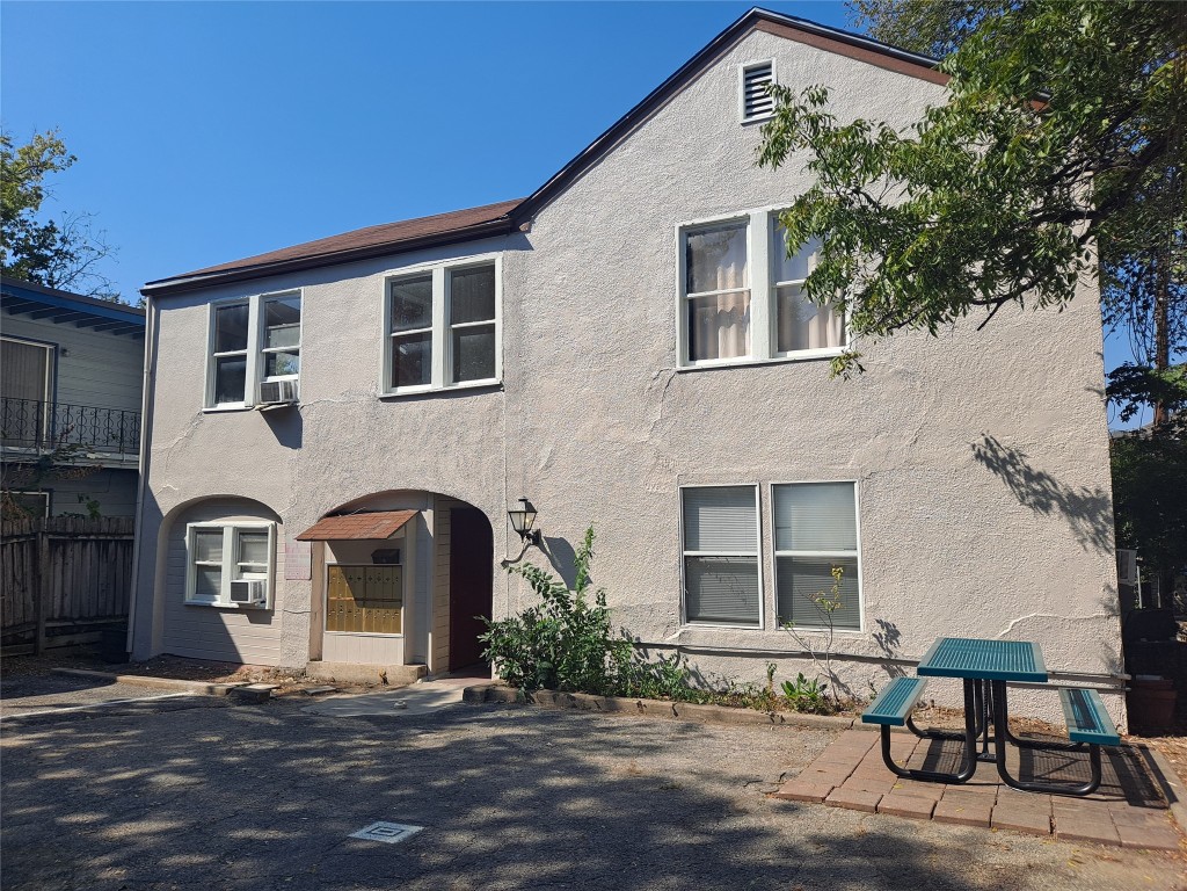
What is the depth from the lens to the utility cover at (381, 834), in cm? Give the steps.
Opposite edges: (349, 837), (422, 827)
True span parallel to the image plane ~ 41.1 cm
Span in the image = sqrt((422 - 349)**2 + (837 - 827)**2) = 74 px
Focal length ~ 860 px
Depth = focal length * true span / span in the image = 860 * 41.1 / 74 = 477.6 cm
